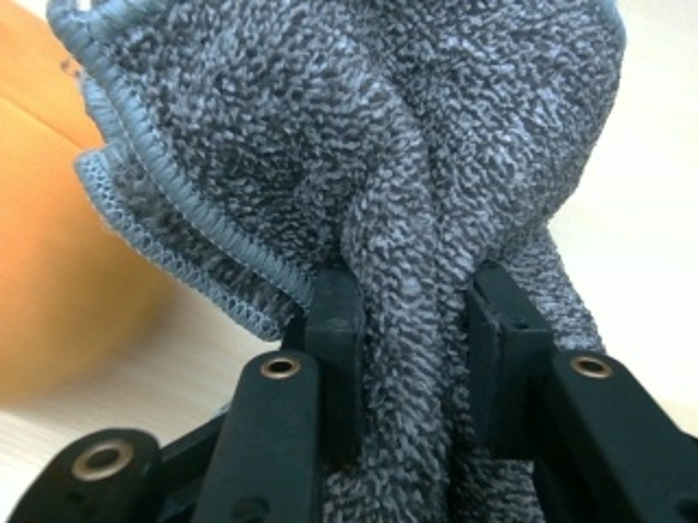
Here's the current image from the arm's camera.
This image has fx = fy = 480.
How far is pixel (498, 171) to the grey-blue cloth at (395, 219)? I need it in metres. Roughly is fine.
0.02m
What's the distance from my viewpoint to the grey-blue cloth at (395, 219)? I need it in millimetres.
83mm
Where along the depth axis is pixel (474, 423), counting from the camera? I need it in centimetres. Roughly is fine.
8cm
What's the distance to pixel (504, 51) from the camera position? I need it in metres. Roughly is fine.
0.09m
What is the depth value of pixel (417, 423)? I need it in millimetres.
76mm
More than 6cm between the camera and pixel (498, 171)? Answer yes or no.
yes
